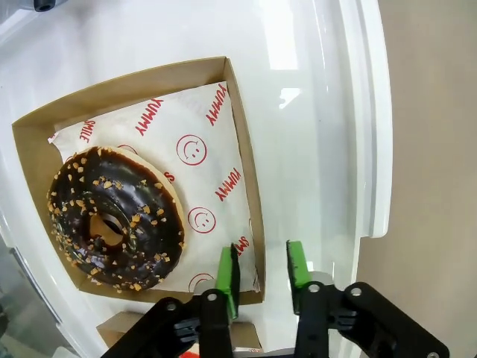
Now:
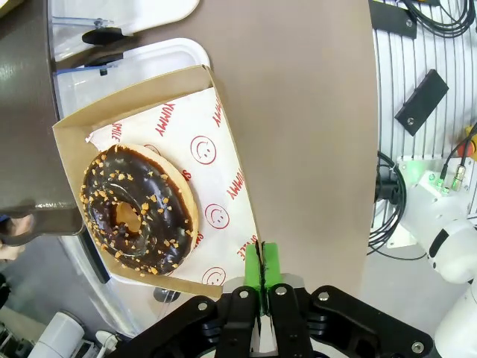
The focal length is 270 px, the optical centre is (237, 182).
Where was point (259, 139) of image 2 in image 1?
[445, 184]
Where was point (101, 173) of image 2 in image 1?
moved
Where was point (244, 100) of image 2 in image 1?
[429, 90]
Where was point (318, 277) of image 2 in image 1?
out of view
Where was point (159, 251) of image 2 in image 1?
moved
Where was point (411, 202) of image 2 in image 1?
out of view
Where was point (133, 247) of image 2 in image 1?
moved
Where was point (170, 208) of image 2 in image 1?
moved
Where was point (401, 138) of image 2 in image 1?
out of view
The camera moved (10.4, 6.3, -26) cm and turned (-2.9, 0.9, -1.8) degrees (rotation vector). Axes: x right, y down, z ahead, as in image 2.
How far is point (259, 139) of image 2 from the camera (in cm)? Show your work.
Match in image 1: (445, 184)
Lens distortion: too large to triangulate
Depth by eye: about 40.6 cm
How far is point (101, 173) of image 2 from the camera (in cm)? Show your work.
Match in image 1: it moved, so can't triangulate
Depth by eye: about 15.5 cm
